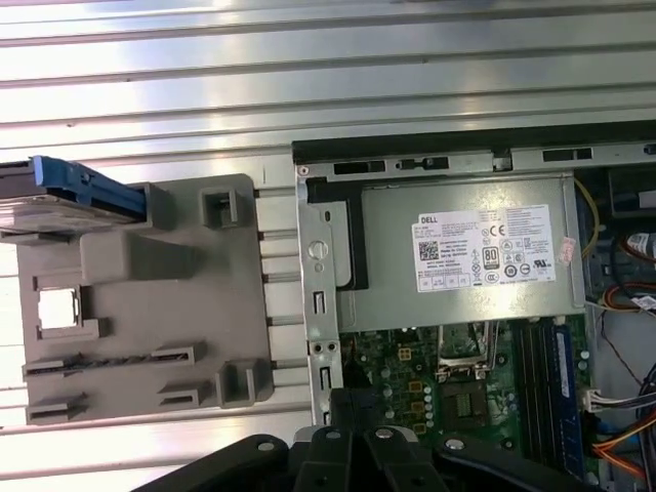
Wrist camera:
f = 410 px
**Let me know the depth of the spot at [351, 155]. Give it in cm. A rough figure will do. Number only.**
21

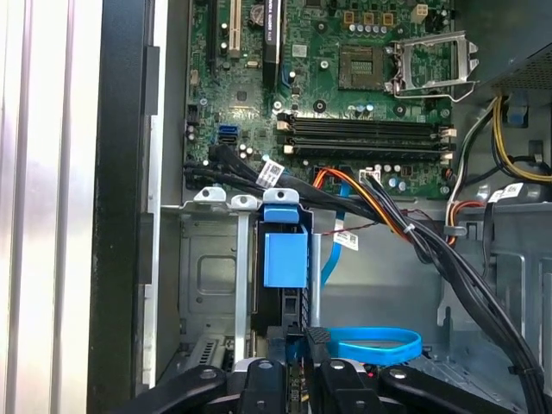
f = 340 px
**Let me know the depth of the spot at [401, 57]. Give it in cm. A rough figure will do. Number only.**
31

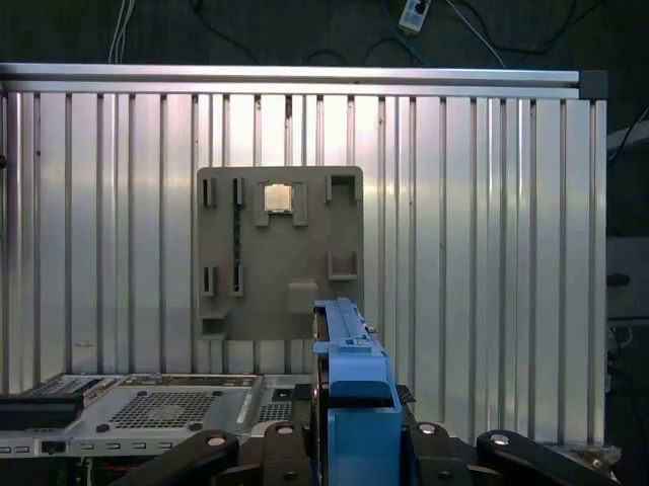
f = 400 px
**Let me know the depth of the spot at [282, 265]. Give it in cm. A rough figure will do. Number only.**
51

